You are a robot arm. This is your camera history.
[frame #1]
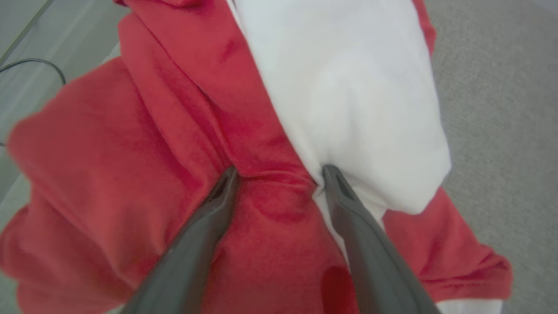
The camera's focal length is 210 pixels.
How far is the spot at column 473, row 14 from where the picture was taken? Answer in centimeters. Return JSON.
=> {"estimate_cm": 12.7}
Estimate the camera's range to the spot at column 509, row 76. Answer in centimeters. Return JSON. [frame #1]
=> {"estimate_cm": 11.9}
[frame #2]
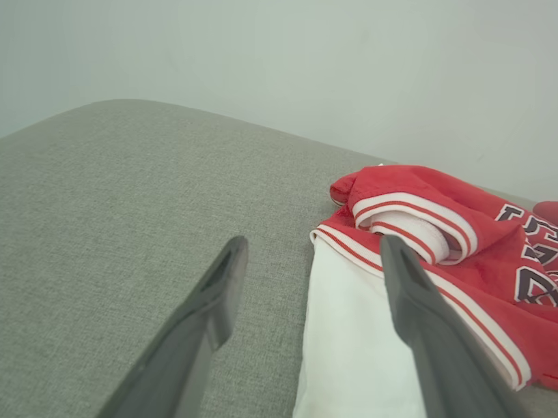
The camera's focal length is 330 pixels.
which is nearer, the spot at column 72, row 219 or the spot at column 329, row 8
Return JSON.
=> {"estimate": "spot at column 72, row 219"}
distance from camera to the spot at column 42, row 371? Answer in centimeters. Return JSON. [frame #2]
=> {"estimate_cm": 16.4}
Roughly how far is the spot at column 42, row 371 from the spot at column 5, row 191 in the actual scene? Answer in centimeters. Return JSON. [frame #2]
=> {"estimate_cm": 16.5}
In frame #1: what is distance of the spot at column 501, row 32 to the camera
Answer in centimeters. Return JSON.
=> {"estimate_cm": 12.6}
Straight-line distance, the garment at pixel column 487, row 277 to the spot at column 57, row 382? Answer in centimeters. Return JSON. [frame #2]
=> {"estimate_cm": 26.0}
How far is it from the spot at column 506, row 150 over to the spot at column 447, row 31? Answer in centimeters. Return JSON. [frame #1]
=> {"estimate_cm": 7.7}
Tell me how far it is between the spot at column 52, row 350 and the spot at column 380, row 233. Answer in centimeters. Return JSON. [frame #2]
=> {"estimate_cm": 20.6}
